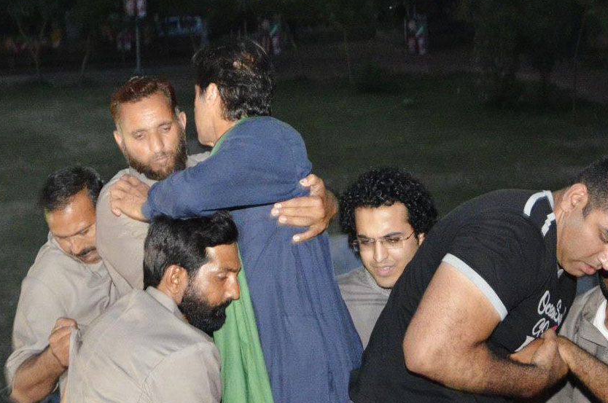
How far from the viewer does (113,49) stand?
4010cm

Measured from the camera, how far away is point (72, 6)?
35.9m

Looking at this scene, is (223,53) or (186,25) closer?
(223,53)

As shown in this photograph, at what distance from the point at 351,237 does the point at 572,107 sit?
71.9ft

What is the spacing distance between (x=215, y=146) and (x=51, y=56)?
123 ft

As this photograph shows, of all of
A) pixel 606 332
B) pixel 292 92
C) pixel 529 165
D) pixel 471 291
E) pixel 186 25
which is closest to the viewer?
pixel 471 291

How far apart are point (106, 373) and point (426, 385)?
1.01 meters

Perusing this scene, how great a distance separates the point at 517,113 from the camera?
2555 centimetres

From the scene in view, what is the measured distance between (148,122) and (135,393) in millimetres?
1368

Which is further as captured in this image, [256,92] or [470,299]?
[256,92]

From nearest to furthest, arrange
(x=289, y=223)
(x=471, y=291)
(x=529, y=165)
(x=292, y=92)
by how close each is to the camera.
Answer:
(x=471, y=291) → (x=289, y=223) → (x=529, y=165) → (x=292, y=92)

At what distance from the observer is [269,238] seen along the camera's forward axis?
3.33 m

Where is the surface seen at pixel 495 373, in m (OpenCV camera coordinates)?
(0.57, 0.51, 2.86)

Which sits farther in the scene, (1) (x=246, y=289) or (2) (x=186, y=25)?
(2) (x=186, y=25)

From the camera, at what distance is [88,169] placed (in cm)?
458

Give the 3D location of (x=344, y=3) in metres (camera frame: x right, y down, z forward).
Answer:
(1.29, -6.29, 30.80)

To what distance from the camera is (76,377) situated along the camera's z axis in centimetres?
304

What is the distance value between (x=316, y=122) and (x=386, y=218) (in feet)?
66.1

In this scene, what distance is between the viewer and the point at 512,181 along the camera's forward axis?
1724 cm

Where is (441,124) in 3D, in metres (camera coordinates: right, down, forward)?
(3.41, -1.92, 23.97)

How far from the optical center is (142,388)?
2.87 metres

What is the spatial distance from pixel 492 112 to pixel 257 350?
912 inches

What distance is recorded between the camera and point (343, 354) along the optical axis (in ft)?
10.9
